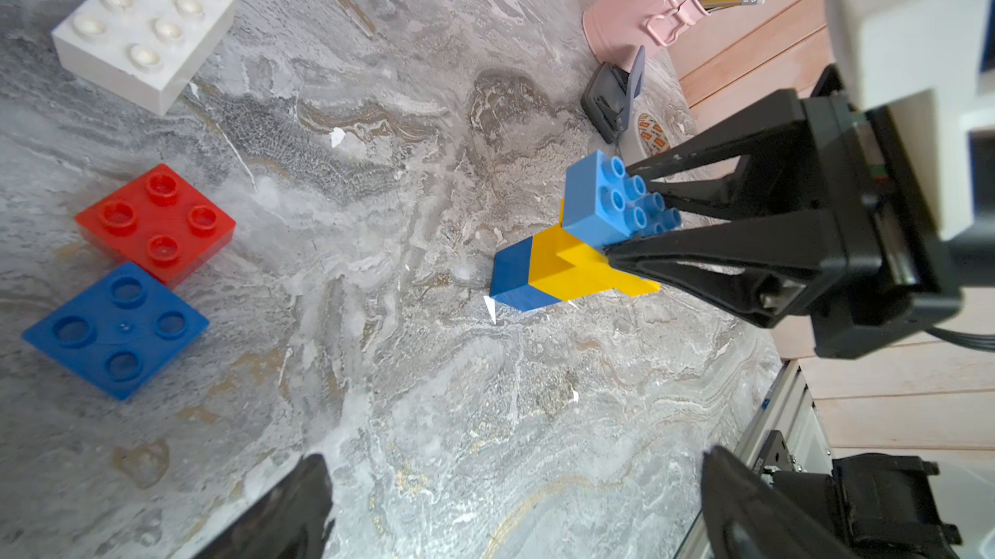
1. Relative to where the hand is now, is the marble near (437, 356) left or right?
Left.
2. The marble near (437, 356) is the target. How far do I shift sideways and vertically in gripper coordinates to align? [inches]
You'd move 1.7 inches to the left and 2.2 inches down.
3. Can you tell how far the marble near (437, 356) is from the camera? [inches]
Maybe 8.3 inches.
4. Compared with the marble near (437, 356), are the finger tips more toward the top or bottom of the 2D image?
The finger tips are nearer the bottom of the 2D image than the marble near (437, 356).
